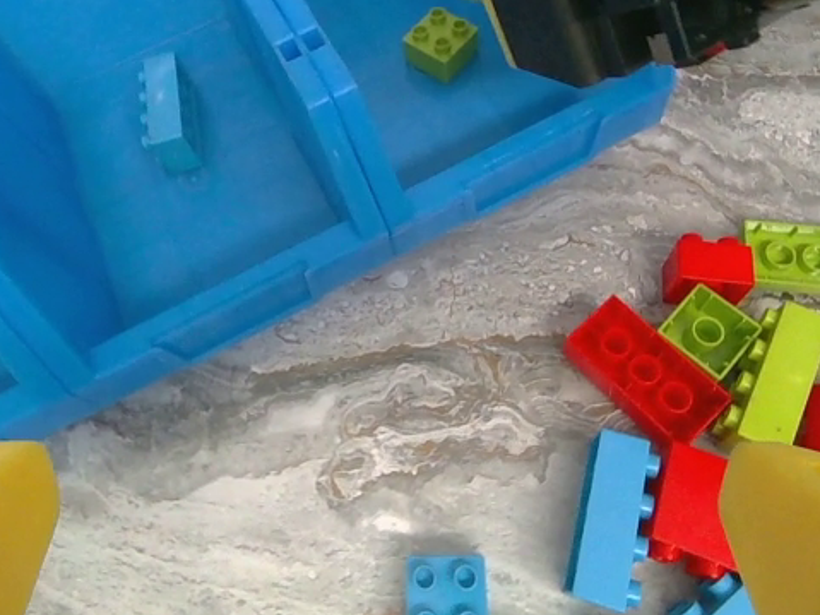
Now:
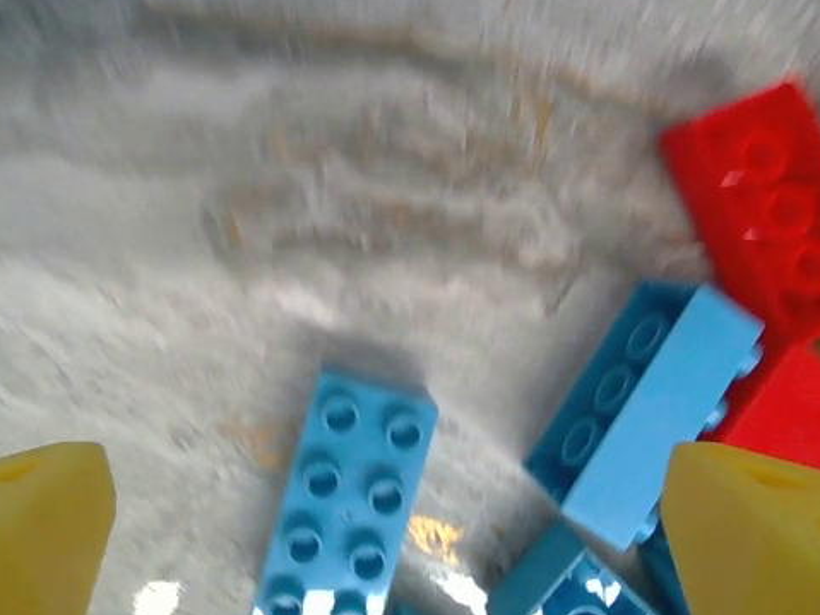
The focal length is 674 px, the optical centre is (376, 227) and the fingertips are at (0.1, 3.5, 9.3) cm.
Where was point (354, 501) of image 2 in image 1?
out of view
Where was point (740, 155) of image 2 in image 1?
[603, 347]
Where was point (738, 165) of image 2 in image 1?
[605, 353]
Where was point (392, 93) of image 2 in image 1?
[404, 381]
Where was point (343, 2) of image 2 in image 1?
[362, 342]
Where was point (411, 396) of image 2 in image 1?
[465, 554]
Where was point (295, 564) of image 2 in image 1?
out of view
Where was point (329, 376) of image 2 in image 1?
[413, 557]
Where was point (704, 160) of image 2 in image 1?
[585, 356]
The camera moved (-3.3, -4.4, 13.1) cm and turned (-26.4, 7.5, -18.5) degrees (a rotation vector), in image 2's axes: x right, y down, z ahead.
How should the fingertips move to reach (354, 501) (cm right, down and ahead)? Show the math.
In image 1: out of view, so can't triangulate
Depth ≈ 16.3 cm
Right of the camera = (x - centre x) × depth / focal length = (354 - 376) × 16.3 / 674 = -0.5 cm
Down from the camera = (y - centre y) × depth / focal length = (501 - 227) × 16.3 / 674 = 6.6 cm
Offset = (right, down, depth) - fingertips = (-0.5, 6.6, 16.3) - (0.1, 3.5, 9.3) = (-0.6, 3.1, 7.0) cm
Between the fingers? no
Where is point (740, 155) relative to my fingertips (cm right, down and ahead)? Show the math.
In image 1: (603, 347)
Lens distortion: small
Without the rotation = (603, 347) rotated by (26.4, -7.5, 18.5) degrees = (511, 88)
Disparity in x = 511 - 740 = -229 px
Pixels from centre = 511 - 376 = 135 px
Depth = (focal length × move right - pixels from centre × move ahead) / disparity = (674 × (-3.3) - 135 × 13.1) / (-229) = (-2224.2 - 1768.5) / (-229) = -3992.7 / (-229) = 17.4 cm
Right of the camera = (x - centre x) × depth / focal length = (740 - 376) × 17.4 / 674 = 9.4 cm
Down from the camera = (y - centre y) × depth / focal length = (155 - 227) × 17.4 / 674 = -1.9 cm
Offset = (right, down, depth) - fingertips = (9.4, -1.9, 17.4) - (0.1, 3.5, 9.3) = (9.3, -5.4, 8.1) cm
Between the fingers? no
